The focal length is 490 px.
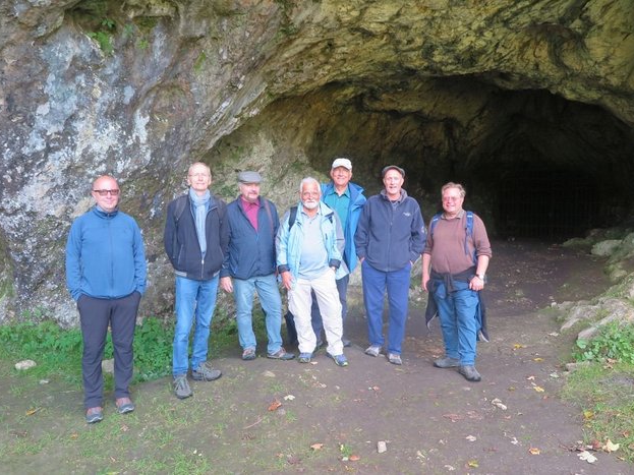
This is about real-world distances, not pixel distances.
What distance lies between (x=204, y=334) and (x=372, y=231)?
2.06 metres

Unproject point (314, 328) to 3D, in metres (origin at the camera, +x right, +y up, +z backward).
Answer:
(-0.02, -1.05, -5.62)

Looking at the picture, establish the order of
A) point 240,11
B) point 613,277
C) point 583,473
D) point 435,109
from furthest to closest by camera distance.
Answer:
point 435,109, point 613,277, point 240,11, point 583,473

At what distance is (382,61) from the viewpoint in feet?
26.7

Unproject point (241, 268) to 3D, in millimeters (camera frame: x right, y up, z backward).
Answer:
(-791, -321, -5118)

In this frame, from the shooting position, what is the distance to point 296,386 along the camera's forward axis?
4715mm

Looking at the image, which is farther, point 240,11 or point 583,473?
point 240,11

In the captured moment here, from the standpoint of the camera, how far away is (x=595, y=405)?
4.34 meters

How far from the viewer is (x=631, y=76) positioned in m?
8.56

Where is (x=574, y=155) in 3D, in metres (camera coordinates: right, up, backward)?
(8.22, 2.63, -15.54)

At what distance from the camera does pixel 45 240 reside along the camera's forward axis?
5.77 metres

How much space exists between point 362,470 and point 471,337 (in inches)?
81.1

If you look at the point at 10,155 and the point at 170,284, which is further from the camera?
the point at 170,284

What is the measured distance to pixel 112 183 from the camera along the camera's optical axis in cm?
418

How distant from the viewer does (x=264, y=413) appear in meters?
4.30

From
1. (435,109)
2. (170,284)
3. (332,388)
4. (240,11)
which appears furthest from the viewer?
(435,109)

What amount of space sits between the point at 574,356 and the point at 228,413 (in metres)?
3.86

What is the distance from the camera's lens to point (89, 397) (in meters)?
4.24

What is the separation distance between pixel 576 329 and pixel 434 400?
280 cm

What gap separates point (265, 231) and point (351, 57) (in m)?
3.93

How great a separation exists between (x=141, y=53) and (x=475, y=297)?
4722 millimetres

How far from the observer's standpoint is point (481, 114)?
1299 centimetres
